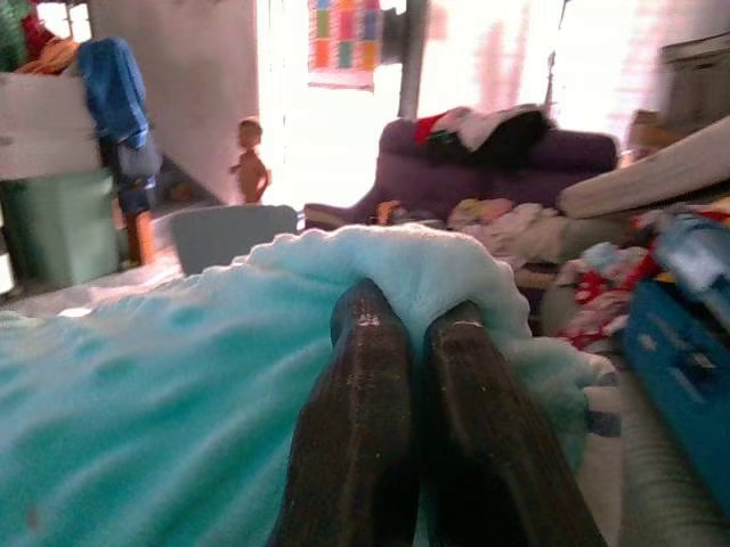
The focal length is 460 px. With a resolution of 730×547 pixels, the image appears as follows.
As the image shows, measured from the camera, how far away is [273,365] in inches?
4.02

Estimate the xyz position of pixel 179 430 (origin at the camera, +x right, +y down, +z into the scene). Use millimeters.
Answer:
(-37, 32, 92)

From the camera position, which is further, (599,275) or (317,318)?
(599,275)

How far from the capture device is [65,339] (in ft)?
0.418

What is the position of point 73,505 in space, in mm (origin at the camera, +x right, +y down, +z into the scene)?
(-53, 42, 83)

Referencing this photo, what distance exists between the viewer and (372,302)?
8.4 cm

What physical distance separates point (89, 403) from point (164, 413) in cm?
1.8

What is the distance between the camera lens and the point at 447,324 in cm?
7.8

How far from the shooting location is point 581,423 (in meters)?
0.093

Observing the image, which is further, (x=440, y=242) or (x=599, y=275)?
(x=599, y=275)

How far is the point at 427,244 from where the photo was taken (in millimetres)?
94

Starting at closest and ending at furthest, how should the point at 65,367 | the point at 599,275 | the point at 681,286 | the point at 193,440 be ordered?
the point at 193,440 < the point at 65,367 < the point at 681,286 < the point at 599,275

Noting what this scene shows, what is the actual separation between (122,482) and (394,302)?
0.198ft

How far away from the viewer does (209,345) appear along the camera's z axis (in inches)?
4.18

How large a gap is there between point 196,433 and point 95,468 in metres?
0.020

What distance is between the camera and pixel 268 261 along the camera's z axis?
0.417 ft

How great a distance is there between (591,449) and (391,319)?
50 millimetres

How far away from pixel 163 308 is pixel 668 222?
1.058 meters

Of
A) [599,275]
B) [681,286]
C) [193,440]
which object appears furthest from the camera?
[599,275]

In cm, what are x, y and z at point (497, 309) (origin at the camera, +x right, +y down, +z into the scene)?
(2.7, 0.8, 9.4)

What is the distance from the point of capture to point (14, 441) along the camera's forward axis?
95 mm

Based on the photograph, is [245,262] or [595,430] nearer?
[595,430]
